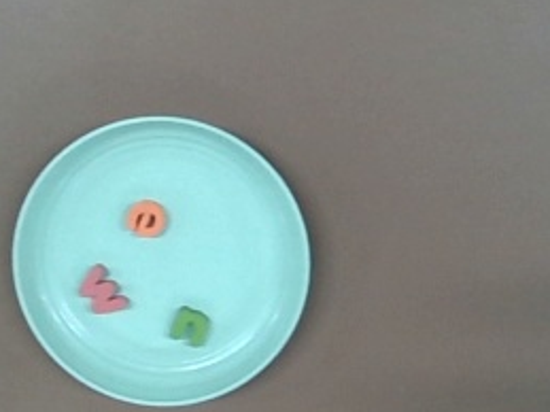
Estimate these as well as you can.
the pale green plate at pixel <62, 313> z-depth: 56.4 cm
lens-to-surface at <427, 30> distance: 54.4 cm
the surface at <342, 376> z-depth: 58.0 cm
point-to-point distance the surface at <489, 9>–the pale green plate at pixel <62, 313>: 35.1 cm
the surface at <345, 362> ↔ the surface at <113, 177> distance: 20.6 cm
the surface at <345, 362> camera depth: 57.8 cm
camera-to-surface at <217, 100> distance: 55.0 cm
measured depth of the surface at <489, 9>: 54.2 cm
